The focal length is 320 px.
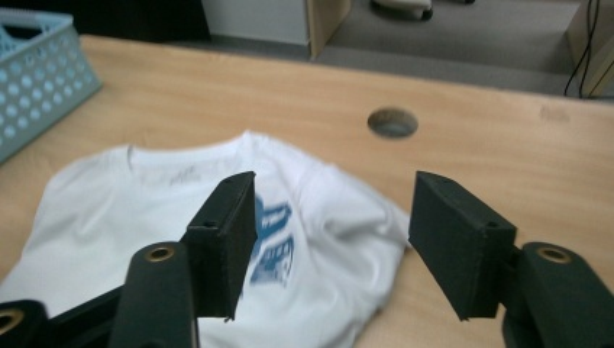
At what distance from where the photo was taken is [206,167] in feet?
0.96

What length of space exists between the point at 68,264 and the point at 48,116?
0.21 meters

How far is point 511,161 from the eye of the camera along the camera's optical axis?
26.7 cm

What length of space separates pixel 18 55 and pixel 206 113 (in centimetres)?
18.8

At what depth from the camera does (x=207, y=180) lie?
0.928 feet

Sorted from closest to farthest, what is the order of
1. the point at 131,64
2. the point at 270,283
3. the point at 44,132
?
the point at 270,283 → the point at 44,132 → the point at 131,64

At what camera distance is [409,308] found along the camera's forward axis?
7.79 inches

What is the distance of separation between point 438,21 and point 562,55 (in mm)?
565

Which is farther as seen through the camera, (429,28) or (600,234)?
(429,28)

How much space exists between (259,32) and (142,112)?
1261 millimetres

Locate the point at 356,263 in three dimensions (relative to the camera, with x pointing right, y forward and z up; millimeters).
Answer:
(35, 219, -62)

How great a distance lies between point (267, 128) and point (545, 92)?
1.26 m

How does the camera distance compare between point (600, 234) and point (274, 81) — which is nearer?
point (600, 234)

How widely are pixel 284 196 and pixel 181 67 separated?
27.6 cm

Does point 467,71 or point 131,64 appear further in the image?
point 467,71

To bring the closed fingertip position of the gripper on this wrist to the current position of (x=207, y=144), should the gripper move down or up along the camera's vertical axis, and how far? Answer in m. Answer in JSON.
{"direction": "up", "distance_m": 0.036}

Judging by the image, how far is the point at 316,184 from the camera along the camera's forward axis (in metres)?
0.27

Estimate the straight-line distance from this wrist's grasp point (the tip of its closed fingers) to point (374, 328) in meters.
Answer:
0.12

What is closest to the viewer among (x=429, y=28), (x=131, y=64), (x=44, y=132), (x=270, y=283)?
(x=270, y=283)

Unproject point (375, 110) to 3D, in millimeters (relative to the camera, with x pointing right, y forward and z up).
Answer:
(72, 327, 65)

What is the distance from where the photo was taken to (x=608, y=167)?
255mm

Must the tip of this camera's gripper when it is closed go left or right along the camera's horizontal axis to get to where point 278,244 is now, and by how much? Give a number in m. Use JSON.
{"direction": "left", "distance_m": 0.029}

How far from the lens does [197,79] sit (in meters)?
0.40

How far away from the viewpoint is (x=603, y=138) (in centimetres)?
27.6

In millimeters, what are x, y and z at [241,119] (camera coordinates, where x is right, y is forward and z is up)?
(-70, 337, 58)

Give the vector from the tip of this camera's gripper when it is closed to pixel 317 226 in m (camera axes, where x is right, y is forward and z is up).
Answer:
(0.000, 0.127, -0.034)

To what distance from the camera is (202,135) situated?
0.33m
